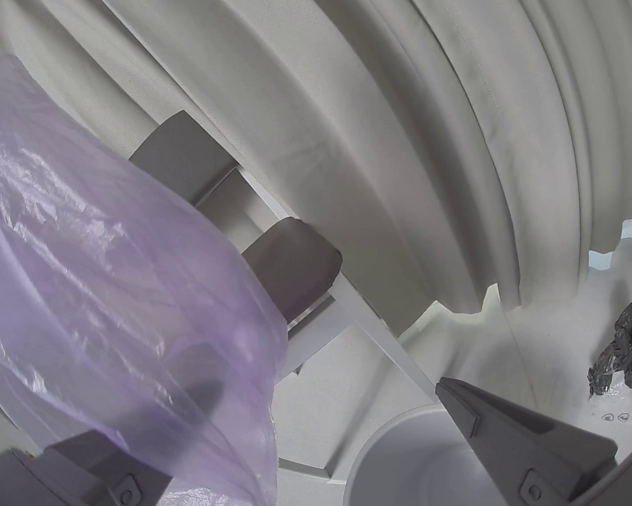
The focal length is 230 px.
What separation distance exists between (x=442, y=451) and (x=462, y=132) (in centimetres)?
52.6

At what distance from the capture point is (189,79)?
0.295m

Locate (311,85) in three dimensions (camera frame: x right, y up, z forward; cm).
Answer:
(-1.0, 27.5, 33.3)

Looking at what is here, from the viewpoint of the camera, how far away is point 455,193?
33.9 centimetres

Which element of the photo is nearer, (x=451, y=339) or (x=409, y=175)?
(x=409, y=175)

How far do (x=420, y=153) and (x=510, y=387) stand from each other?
0.476 metres

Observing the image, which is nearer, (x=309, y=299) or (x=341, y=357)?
(x=309, y=299)

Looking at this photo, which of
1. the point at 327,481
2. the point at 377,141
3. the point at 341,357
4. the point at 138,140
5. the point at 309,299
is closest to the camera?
the point at 309,299

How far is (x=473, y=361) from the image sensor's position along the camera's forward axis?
0.416 meters

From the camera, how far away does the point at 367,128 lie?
32.8cm

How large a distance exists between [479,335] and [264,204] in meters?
0.645

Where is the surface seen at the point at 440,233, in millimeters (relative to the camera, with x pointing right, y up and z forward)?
(223, 37, 379)

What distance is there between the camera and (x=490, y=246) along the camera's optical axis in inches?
13.88

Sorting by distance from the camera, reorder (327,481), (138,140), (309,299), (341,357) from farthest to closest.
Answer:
(341,357), (138,140), (327,481), (309,299)

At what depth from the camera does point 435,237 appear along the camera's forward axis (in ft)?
1.287

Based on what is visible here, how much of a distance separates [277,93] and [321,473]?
2.568ft

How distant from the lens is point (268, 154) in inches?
14.35

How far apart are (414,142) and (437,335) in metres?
0.474

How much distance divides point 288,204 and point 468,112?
1.039 feet

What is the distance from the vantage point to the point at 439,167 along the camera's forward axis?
321 millimetres

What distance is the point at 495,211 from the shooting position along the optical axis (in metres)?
0.303

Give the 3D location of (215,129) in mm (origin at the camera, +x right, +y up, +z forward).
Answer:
(-202, 248, 413)

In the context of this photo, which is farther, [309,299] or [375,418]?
[375,418]
